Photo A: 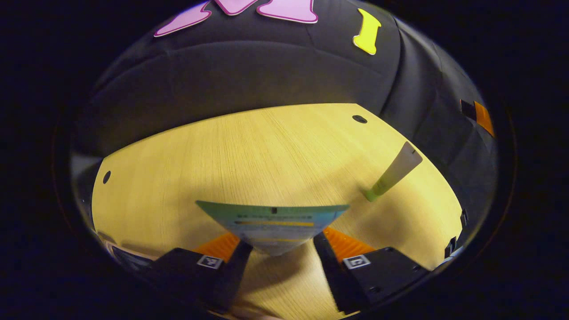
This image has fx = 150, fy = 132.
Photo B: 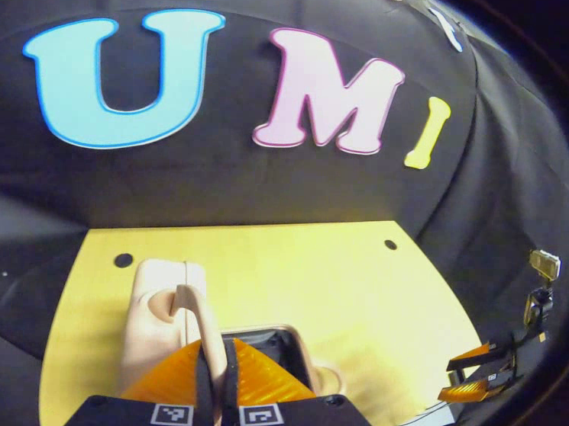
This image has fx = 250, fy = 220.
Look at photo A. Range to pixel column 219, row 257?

Approximately 7.0 centimetres

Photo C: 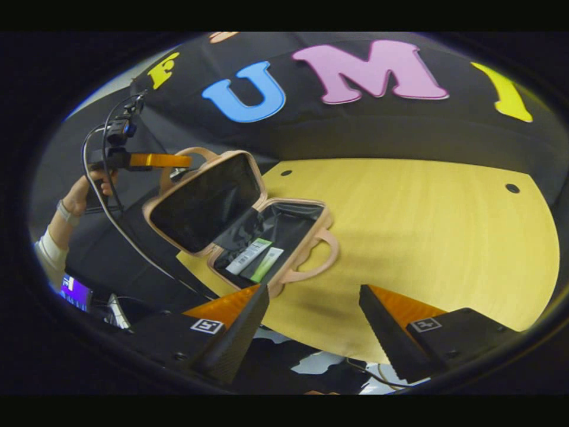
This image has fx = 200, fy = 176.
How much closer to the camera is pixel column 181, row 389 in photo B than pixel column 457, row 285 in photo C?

14.4 centimetres

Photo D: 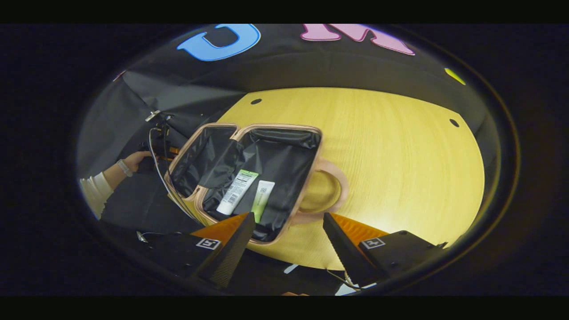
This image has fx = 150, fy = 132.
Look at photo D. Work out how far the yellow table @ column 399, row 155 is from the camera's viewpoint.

Approximately 26.2 centimetres

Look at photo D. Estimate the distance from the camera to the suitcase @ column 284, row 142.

Approximately 35.8 centimetres

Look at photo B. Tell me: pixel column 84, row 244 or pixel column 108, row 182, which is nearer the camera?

Pixel column 108, row 182

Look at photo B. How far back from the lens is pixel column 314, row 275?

Approximately 59.1 centimetres

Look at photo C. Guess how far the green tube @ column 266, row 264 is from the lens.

Approximately 45.0 centimetres

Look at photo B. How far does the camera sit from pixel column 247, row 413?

Approximately 5.5 centimetres

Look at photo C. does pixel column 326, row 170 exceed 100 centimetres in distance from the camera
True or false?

False

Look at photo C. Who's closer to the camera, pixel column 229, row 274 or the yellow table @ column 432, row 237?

The yellow table @ column 432, row 237

